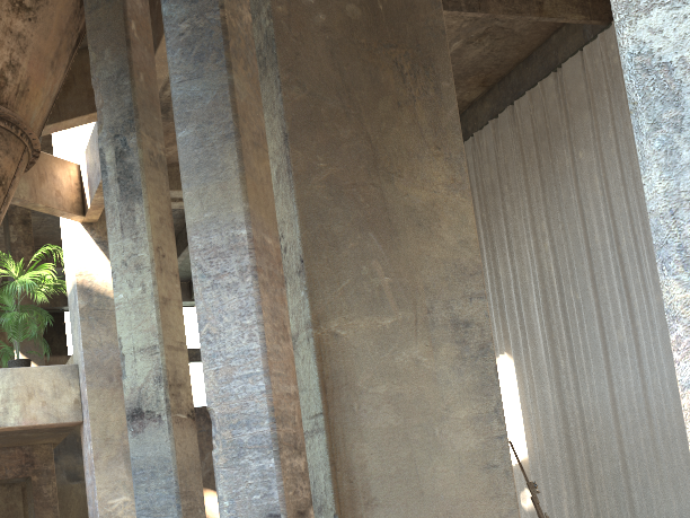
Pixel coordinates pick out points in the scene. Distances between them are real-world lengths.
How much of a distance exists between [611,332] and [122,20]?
11.3 meters

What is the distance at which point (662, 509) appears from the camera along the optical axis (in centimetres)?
1477

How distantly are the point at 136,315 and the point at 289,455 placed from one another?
2.19 meters

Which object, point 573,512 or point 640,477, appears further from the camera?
point 573,512

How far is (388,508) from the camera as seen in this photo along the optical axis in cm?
510

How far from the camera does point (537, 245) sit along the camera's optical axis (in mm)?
17706

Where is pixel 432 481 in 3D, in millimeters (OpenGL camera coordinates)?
(471, -1183, -5238)

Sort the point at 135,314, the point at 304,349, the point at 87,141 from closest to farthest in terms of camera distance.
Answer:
the point at 304,349, the point at 135,314, the point at 87,141

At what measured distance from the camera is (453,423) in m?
5.39

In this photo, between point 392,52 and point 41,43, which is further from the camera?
point 41,43

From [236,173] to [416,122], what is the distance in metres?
1.68

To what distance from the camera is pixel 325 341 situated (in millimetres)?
5235

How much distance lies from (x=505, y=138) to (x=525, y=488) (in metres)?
6.33

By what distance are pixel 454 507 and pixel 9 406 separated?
25.1 feet

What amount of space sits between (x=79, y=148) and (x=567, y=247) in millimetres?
8450

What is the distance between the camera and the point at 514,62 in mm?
18470

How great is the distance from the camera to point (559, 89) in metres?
17.1

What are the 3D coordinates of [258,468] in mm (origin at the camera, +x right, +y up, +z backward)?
(-367, -894, -4162)

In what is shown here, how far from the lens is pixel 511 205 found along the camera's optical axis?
1841 centimetres

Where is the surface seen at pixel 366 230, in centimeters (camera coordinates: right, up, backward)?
(12, 15, -552)

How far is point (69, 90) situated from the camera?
30.5 feet

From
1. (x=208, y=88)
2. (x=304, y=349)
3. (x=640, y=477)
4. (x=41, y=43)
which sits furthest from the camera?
(x=640, y=477)

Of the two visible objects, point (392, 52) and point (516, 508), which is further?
point (392, 52)
